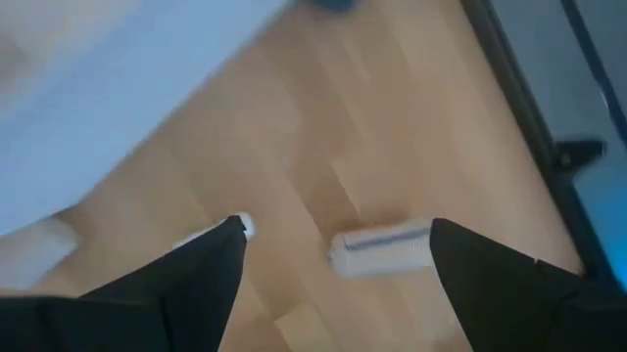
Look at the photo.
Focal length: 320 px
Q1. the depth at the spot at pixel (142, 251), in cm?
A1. Maybe 32.1 centimetres.

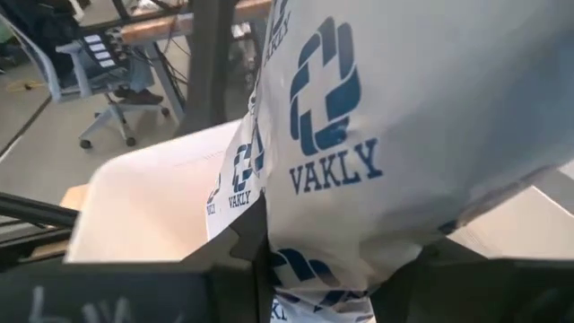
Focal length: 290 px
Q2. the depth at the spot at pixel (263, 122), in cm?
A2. Maybe 9.5 centimetres.

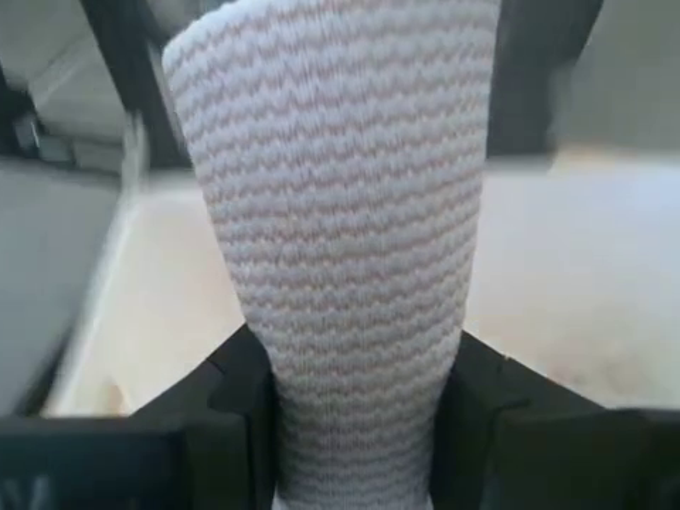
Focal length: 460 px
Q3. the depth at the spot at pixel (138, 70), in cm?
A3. Maybe 39.2 centimetres.

